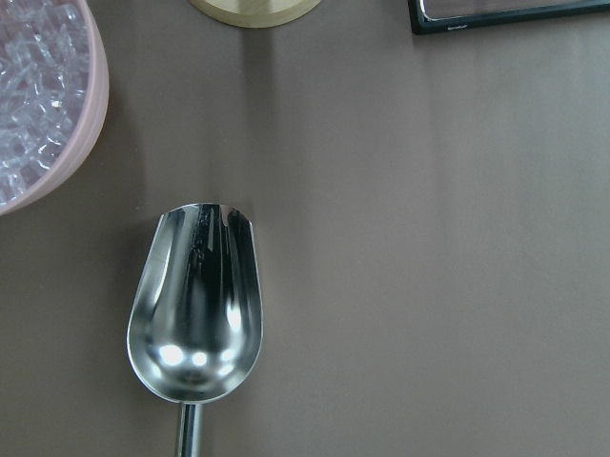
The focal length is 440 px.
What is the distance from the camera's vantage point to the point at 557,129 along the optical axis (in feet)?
1.239

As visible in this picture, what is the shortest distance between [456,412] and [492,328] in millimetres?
78

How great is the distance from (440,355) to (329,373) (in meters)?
0.097

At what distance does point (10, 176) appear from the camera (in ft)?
0.957

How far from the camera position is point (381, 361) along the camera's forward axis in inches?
14.73

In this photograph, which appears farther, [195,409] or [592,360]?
[592,360]

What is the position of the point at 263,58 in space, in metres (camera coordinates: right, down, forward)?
(-0.035, -0.140, 0.365)

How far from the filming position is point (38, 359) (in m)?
0.360

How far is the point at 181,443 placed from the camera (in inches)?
12.56

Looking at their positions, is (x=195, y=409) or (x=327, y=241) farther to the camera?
(x=327, y=241)

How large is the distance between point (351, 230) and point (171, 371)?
7.01 inches

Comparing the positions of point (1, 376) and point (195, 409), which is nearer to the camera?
point (195, 409)

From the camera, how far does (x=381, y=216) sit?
372 millimetres

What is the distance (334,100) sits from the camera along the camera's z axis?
368mm

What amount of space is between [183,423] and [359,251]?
7.44 inches

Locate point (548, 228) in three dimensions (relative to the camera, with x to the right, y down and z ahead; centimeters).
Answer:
(20.8, 0.1, 37.9)

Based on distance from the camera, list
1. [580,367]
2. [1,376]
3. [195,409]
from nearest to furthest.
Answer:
[195,409]
[1,376]
[580,367]

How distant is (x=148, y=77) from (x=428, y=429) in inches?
14.88

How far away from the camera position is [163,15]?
360 mm

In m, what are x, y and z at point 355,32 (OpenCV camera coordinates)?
(0.041, -0.163, 0.368)

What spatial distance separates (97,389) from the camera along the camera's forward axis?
1.191 ft

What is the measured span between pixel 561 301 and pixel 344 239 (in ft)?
0.645

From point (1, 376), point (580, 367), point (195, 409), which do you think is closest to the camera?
point (195, 409)
